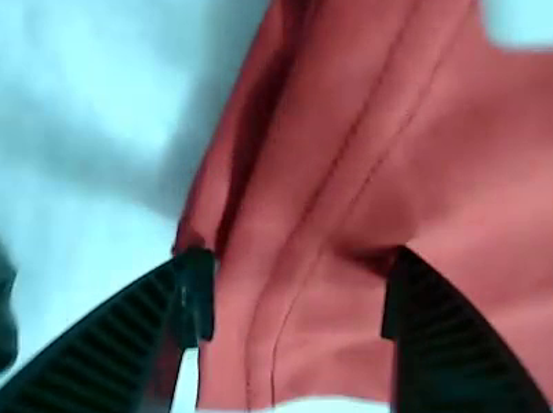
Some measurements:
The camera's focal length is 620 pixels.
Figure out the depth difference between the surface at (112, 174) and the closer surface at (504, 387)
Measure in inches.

1.1 inches

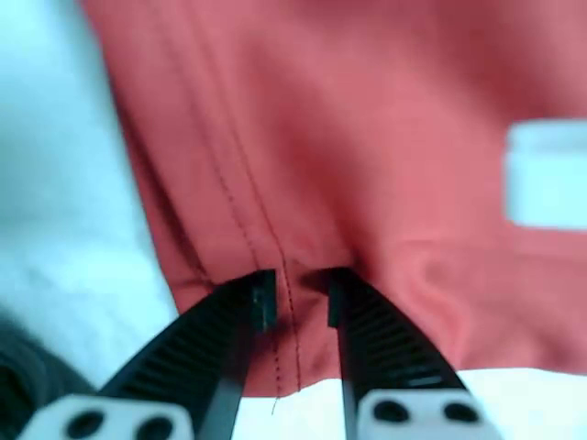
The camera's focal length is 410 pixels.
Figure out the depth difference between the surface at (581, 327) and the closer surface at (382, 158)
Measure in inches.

1.2 inches

